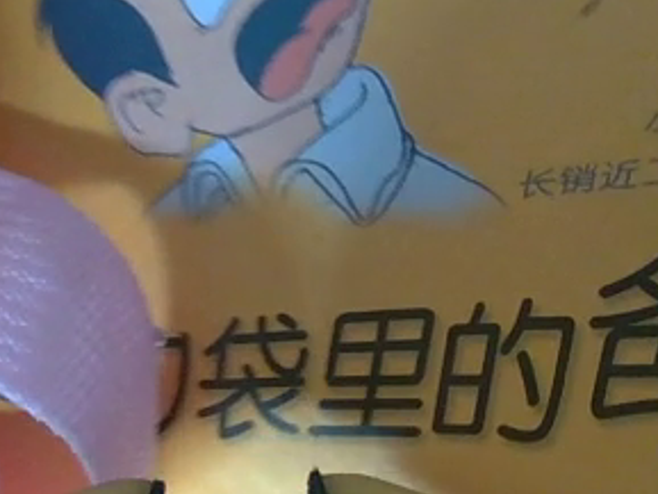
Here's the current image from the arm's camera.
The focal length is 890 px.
Which one is closer to the lens, the spot at (558, 244) or the spot at (60, 140), in this image?
a) the spot at (60, 140)
b) the spot at (558, 244)
b

Is it more than 60 millimeters from the camera to the spot at (171, 28)?
a) No
b) Yes
b

Range to the yellow-orange book at pixel (515, 89)?
a) 91 millimeters
b) 52 millimeters
c) 29 millimeters
d) 17 millimeters
a

Tell me the distance from the camera to the spot at (529, 299).
a) 50 millimeters
b) 95 millimeters
c) 179 millimeters
b

please estimate depth for the spot at (23, 340)
a) 100 millimeters
b) 208 millimeters
c) 48 millimeters
d) 23 millimeters
a

